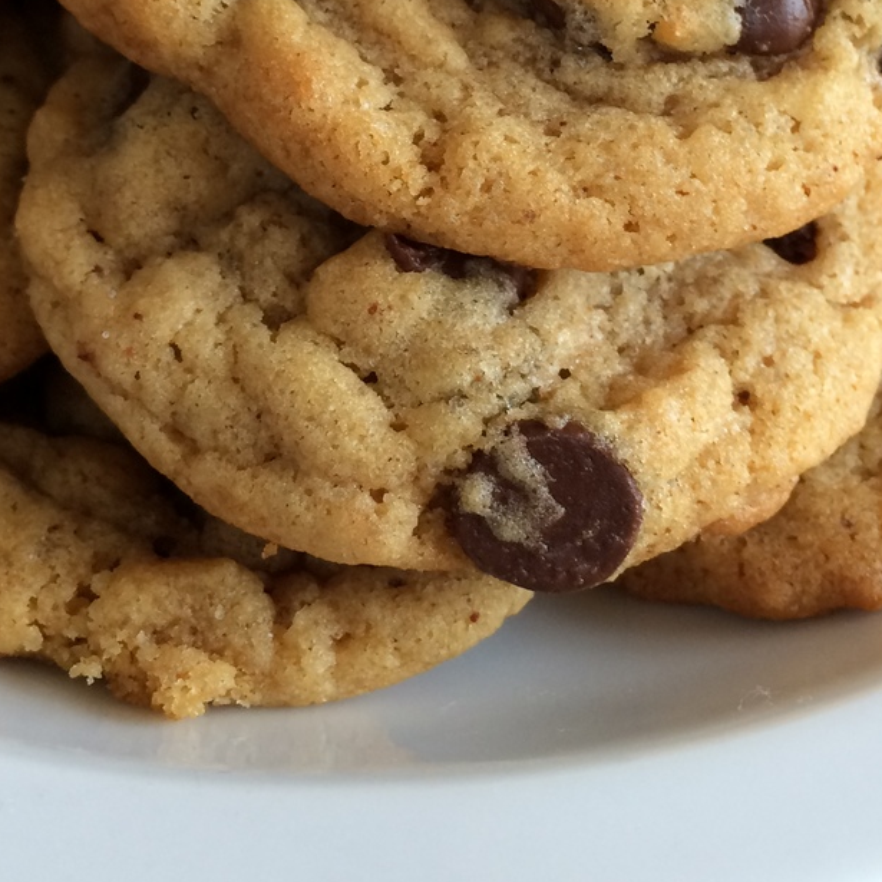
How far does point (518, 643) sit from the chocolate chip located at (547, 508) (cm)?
1.9cm
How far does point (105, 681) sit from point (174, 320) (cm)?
2.5cm
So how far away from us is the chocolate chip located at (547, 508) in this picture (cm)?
16.8cm
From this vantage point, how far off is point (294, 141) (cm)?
17.1cm
